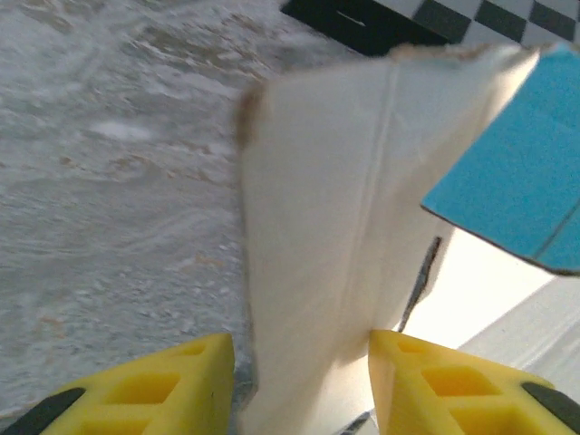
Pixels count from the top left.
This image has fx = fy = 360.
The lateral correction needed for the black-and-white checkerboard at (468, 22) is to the right.
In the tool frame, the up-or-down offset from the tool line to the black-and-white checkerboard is 90 mm up.
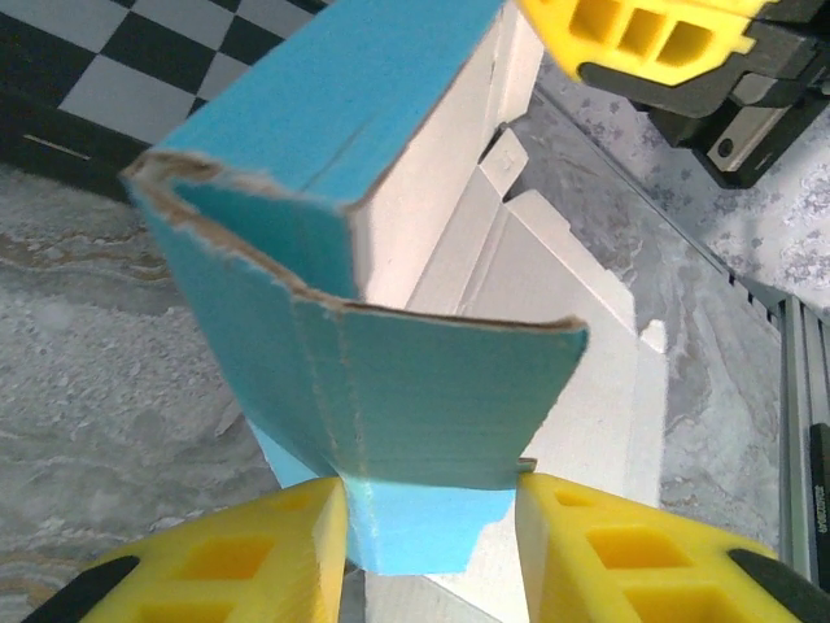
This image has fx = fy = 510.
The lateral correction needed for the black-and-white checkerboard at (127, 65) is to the left.
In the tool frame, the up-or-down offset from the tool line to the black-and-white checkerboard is 74 mm up.
